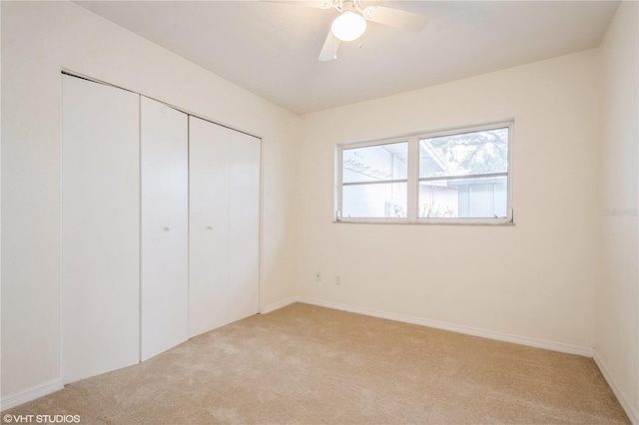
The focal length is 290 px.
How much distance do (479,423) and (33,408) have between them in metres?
2.48

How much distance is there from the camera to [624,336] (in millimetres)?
1730

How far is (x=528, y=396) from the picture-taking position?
1.79 m

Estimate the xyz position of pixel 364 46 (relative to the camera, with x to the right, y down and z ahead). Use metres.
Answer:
(0.37, -1.34, 2.32)

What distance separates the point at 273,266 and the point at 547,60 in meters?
3.42

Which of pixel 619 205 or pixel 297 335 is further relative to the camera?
pixel 297 335

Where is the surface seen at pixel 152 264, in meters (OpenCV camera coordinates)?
(-1.35, 0.42, 2.32)

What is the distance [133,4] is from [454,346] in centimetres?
355

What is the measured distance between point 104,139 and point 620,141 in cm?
349

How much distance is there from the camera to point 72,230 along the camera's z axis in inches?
74.7

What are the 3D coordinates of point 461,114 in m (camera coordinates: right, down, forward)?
(1.41, -0.98, 2.86)

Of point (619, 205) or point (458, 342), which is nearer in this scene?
point (619, 205)

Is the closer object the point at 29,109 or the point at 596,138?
the point at 29,109

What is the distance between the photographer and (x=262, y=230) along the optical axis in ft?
11.2

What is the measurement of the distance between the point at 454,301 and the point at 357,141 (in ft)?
6.82

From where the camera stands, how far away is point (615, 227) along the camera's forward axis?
1911 mm

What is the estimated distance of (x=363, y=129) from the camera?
3.44 meters

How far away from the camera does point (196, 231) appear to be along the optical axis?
271 centimetres

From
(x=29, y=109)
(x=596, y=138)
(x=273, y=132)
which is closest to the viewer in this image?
(x=29, y=109)

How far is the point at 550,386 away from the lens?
6.24 feet

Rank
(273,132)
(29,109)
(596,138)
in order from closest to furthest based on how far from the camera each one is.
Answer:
(29,109), (596,138), (273,132)

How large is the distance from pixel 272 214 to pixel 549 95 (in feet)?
9.77

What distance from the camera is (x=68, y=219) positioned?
188 centimetres
